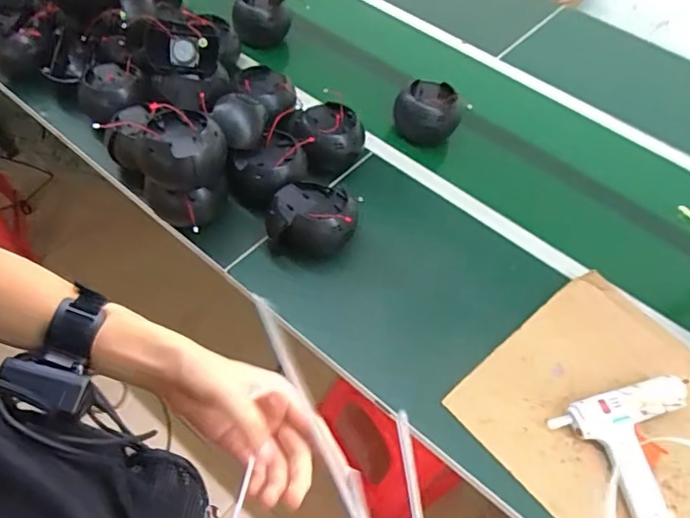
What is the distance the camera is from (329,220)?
2.646 ft

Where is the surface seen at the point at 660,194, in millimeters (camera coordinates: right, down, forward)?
(690, -142, 1182)

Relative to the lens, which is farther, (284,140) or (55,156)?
(55,156)

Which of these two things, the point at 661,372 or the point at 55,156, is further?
the point at 55,156

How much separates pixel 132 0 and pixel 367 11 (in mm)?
634

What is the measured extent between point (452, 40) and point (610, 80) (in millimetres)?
454

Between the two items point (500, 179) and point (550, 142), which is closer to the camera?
point (500, 179)

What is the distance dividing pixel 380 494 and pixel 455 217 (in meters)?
0.685

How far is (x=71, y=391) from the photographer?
1.242 ft

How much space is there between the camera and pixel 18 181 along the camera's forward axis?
5.238 feet

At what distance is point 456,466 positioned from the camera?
0.701 metres

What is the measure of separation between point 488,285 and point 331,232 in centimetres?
29.1

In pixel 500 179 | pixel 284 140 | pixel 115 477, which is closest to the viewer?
pixel 115 477

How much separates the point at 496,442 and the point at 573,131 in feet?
2.629

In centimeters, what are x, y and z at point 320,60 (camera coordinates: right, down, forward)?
(-6.0, -47.1, 123.0)

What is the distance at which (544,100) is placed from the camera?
4.021ft

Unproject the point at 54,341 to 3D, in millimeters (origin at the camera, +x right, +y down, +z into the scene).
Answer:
(-231, 65, 393)

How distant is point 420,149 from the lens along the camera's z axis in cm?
108.3

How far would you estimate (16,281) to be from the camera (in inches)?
15.58

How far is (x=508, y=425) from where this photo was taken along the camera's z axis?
72.7 cm

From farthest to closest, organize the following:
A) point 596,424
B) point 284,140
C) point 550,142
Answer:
point 550,142 > point 284,140 > point 596,424

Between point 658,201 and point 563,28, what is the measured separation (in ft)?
1.655

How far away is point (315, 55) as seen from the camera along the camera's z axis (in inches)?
48.33
